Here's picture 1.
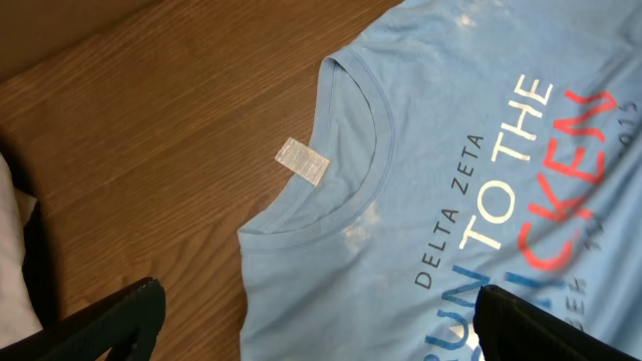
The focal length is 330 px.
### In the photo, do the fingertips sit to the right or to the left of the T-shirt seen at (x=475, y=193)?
Left

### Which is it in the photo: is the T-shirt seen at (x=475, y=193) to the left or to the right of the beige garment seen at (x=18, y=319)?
Right

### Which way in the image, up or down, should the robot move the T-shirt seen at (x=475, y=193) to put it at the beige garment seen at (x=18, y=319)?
Down

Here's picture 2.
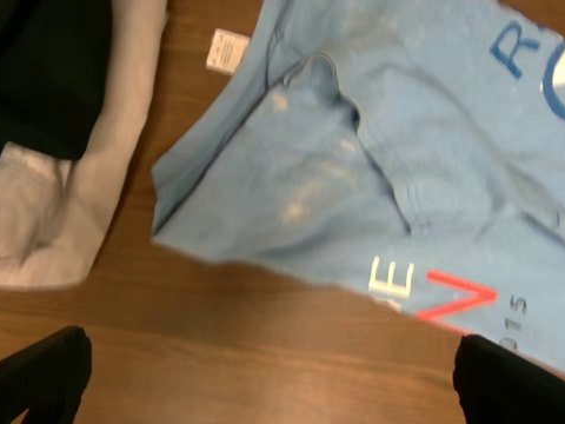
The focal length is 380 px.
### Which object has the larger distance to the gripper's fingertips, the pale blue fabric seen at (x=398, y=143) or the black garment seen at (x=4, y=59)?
The pale blue fabric

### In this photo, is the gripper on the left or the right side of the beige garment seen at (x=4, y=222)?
Right

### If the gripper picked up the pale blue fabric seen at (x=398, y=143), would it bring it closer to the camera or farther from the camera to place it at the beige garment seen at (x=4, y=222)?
Closer

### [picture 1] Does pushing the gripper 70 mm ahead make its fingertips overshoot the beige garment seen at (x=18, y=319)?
No

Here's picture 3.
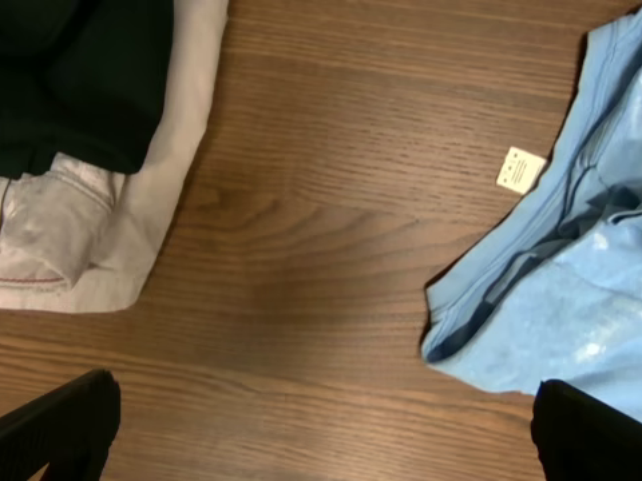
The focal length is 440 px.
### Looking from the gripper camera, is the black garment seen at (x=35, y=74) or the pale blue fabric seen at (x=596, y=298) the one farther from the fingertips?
The pale blue fabric

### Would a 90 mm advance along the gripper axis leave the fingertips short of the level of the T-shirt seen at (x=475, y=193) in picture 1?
Yes

